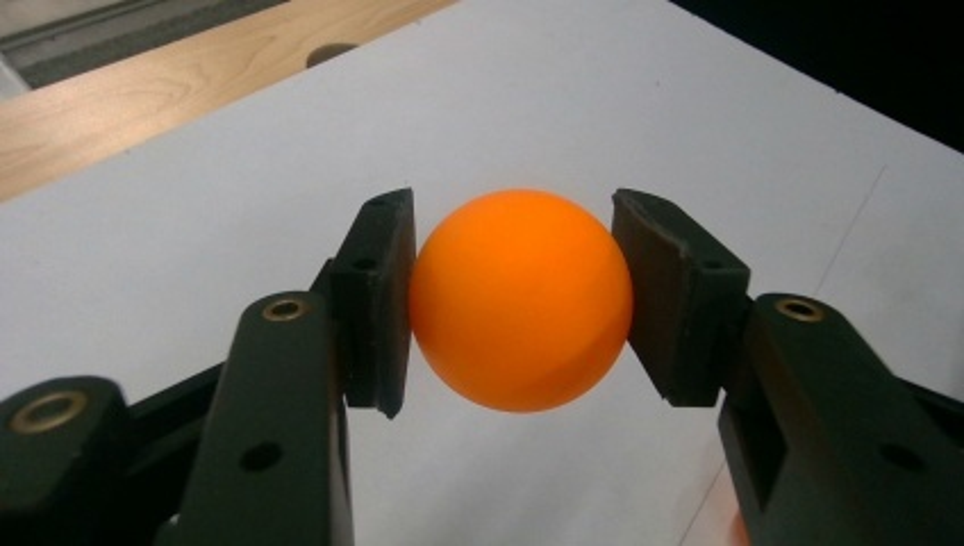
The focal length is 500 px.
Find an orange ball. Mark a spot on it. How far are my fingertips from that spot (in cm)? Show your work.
Where the fingertips would meet: pixel (503, 252), depth ≈ 10.8 cm
Orange ball: pixel (519, 292), depth ≈ 8.5 cm
Forward = object depth - fingertip depth = 8.5 - 10.8 = -2.3 cm
Right of the fingertips ≈ 0.2 cm
Down from the fingertips ≈ 0.8 cm
Total distance = sqrt(forward^2 + right^2 + down^2) = sqrt((-2.3)^2 + 0.2^2 + 0.8^2) = 2.4 cm
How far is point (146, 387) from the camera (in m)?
0.182
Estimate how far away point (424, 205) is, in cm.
24.9
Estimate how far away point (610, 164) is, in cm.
28.7
